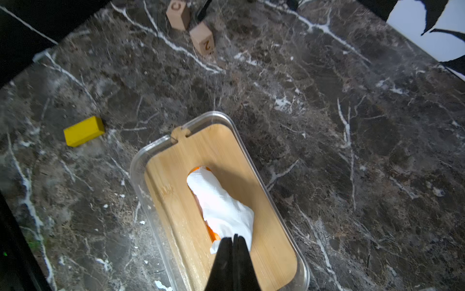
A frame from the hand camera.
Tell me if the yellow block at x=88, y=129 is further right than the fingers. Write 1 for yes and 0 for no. 0
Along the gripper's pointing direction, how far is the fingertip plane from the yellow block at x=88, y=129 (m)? 0.199 metres
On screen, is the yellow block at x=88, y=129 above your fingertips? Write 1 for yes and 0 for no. 1
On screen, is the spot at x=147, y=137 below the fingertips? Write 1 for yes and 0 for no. 0
